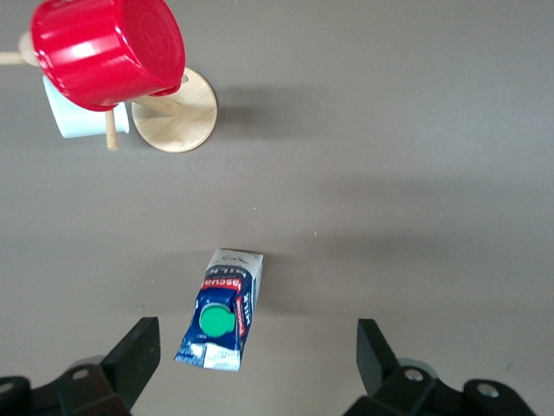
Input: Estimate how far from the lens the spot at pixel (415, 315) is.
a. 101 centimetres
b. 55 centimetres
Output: b
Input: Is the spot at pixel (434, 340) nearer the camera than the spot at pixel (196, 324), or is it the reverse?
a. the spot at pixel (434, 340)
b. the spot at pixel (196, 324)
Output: b
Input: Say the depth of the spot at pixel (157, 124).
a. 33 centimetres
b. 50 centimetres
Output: b
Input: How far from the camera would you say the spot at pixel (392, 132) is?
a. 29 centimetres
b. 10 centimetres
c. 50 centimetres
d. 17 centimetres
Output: c
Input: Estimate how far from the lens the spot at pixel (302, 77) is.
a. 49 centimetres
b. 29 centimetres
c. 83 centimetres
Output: a
